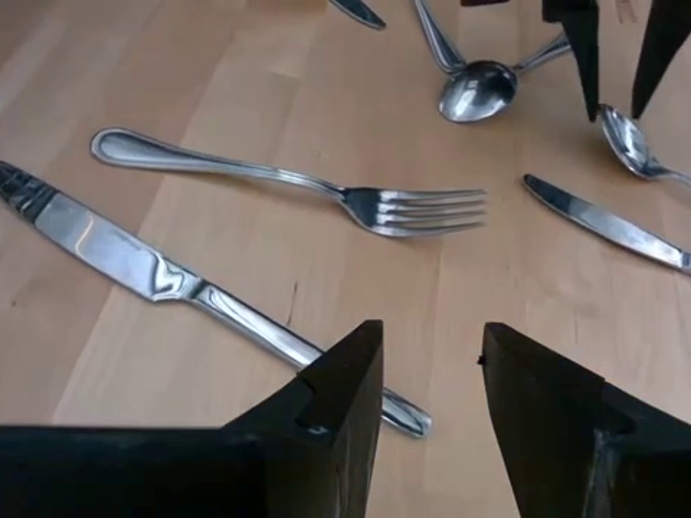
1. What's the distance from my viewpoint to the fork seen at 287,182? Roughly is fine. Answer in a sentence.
As far as I can tell, the fork seen at 287,182 is 0.24 m from the camera.
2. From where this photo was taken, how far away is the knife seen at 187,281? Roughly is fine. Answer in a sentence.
The camera's distance to the knife seen at 187,281 comes out to 0.20 m.
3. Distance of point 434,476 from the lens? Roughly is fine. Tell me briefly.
The camera sees point 434,476 at a depth of 0.18 m.
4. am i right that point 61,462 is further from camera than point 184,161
No.
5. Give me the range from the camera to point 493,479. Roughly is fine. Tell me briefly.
Along the camera's viewing axis, point 493,479 is 0.19 m out.
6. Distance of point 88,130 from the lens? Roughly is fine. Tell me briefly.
Point 88,130 appears at a camera distance of 0.24 m.
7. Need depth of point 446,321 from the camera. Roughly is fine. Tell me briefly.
The depth of point 446,321 is 0.22 m.
